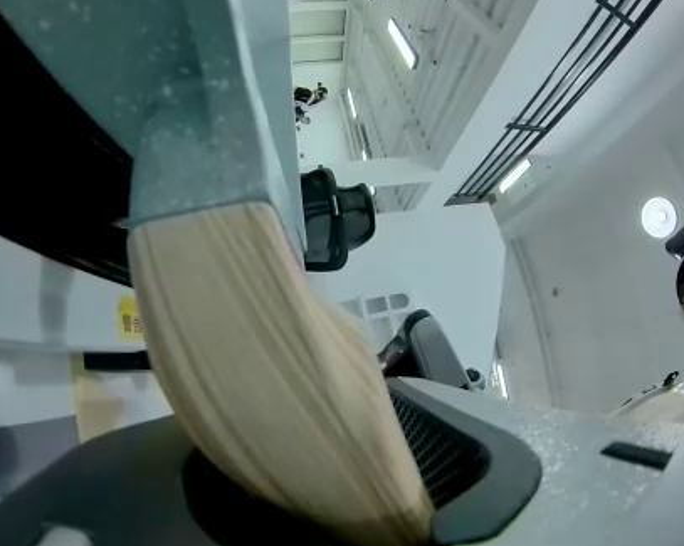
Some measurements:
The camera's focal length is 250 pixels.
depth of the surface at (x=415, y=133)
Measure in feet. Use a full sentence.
The estimated depth of the surface at (x=415, y=133) from the camera is 10 feet.
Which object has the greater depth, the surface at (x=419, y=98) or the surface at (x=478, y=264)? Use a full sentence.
Of the surface at (x=419, y=98) and the surface at (x=478, y=264), the camera is farther from the surface at (x=478, y=264).
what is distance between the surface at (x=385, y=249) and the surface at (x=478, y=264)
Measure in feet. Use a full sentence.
The Euclidean distance from the surface at (x=385, y=249) to the surface at (x=478, y=264) measures 5 feet.
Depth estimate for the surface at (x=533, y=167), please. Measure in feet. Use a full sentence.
The range from the camera to the surface at (x=533, y=167) is 12 feet.
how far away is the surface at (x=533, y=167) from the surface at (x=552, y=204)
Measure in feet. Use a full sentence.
The actual distance between the surface at (x=552, y=204) and the surface at (x=533, y=167) is close to 3 feet.
